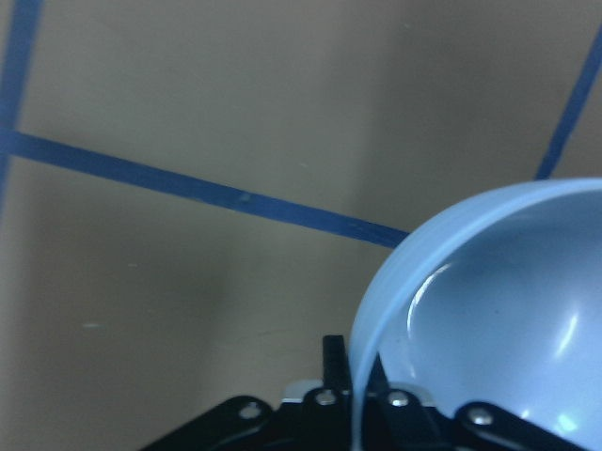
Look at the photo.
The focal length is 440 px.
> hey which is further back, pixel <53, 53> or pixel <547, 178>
Pixel <547, 178>
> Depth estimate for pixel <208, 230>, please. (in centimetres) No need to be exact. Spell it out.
Twenty-one centimetres
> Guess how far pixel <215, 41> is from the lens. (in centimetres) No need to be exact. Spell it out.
Nineteen centimetres
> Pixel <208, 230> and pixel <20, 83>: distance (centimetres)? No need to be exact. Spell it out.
Ten centimetres
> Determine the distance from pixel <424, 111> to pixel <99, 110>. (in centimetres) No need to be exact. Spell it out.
Fifteen centimetres
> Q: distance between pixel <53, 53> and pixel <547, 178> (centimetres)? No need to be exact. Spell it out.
Twenty-four centimetres
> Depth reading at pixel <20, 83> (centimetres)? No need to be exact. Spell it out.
Eighteen centimetres
